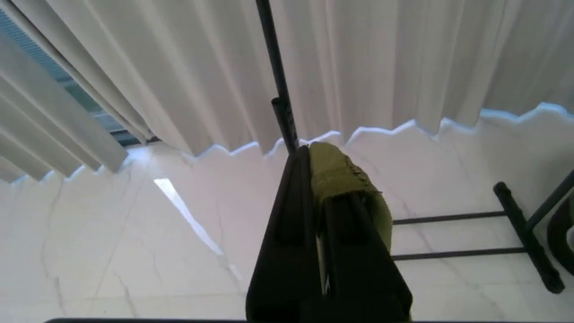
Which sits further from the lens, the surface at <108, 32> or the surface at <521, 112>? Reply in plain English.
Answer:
Comparing the surface at <521, 112> with the surface at <108, 32>, the object at greater depth is the surface at <521, 112>.
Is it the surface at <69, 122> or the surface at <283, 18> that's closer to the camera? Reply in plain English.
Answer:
Looking at the surface at <69, 122> and the surface at <283, 18>, what sits nearer the lens is the surface at <283, 18>.
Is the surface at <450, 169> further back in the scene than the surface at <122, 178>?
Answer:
Nope.
